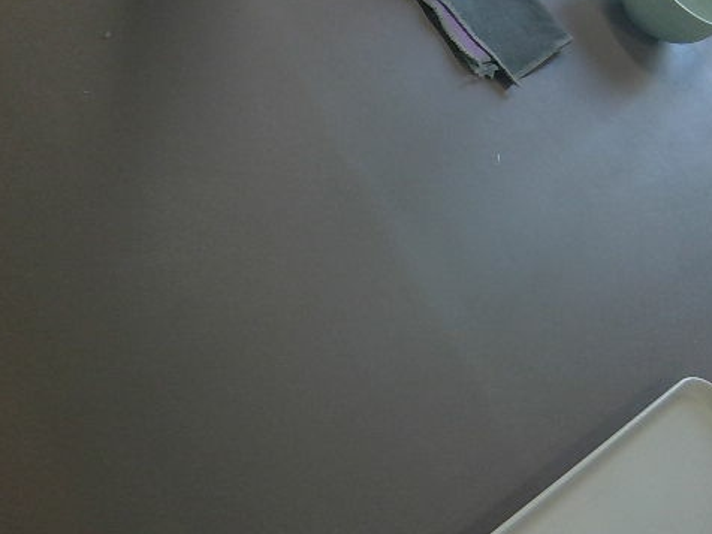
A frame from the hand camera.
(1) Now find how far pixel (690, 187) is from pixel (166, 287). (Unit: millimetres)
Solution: Around 467 millimetres.
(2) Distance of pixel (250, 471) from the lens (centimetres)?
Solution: Around 32.1 centimetres.
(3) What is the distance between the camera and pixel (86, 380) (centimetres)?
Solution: Around 31.0 centimetres.
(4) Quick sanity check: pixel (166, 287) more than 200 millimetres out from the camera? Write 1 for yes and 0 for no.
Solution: 1
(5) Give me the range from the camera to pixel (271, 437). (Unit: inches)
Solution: Around 13.1 inches.
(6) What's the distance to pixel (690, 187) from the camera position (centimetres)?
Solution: Around 59.6 centimetres.
